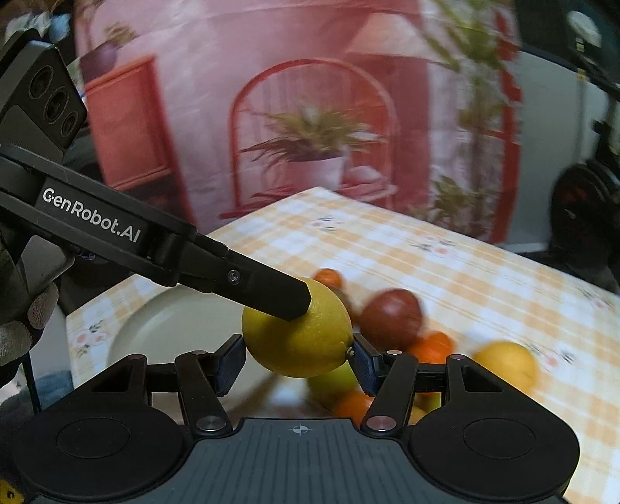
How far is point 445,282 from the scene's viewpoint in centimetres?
32.2

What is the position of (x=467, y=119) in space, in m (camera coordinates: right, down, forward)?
(0.478, -0.422, 0.625)

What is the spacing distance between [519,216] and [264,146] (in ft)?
4.098

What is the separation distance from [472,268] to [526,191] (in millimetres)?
1154

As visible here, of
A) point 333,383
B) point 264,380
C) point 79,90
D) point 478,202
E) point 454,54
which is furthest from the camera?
point 478,202

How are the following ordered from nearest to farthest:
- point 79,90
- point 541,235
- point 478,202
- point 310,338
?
1. point 310,338
2. point 79,90
3. point 478,202
4. point 541,235

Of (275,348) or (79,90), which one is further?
(79,90)

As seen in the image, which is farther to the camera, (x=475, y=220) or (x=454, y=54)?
(x=475, y=220)

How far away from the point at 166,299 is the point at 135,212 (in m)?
0.289

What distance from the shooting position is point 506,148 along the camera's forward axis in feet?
2.195

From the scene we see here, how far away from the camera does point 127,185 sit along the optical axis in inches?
23.52

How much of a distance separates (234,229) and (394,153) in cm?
45.7

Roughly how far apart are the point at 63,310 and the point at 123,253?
1049 millimetres

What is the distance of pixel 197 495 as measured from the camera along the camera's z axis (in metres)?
0.035

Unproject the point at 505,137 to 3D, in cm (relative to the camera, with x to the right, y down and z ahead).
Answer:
(64.7, -41.2, 65.1)

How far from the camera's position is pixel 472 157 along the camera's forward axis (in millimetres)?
689

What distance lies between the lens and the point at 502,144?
0.664 meters

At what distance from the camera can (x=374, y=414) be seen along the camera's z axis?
6.1 centimetres

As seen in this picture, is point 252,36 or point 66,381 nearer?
point 66,381

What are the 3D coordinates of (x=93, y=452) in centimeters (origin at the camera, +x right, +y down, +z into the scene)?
(-4.1, 3.6, 3.8)

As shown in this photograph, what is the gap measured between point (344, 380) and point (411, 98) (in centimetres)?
69.0

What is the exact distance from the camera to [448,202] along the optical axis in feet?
2.494

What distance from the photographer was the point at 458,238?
1.327 feet
